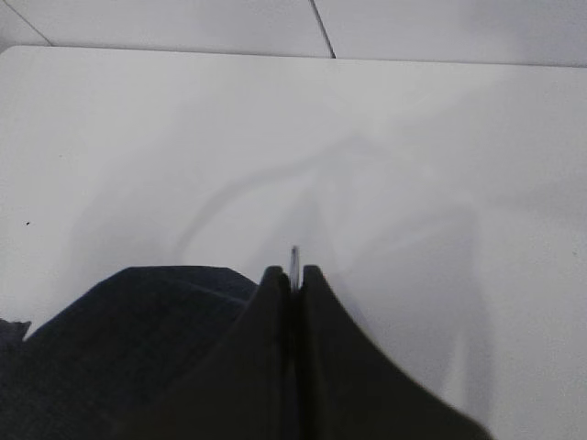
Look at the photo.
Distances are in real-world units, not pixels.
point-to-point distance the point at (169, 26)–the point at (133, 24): 4.6 centimeters
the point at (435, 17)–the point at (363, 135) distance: 9.7 centimeters
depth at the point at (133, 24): 46.7 centimeters
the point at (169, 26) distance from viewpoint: 44.9 centimeters
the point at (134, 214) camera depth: 40.4 centimeters
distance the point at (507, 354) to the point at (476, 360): 1.7 centimeters
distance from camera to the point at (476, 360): 26.2 centimeters
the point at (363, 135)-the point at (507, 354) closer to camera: The point at (507, 354)
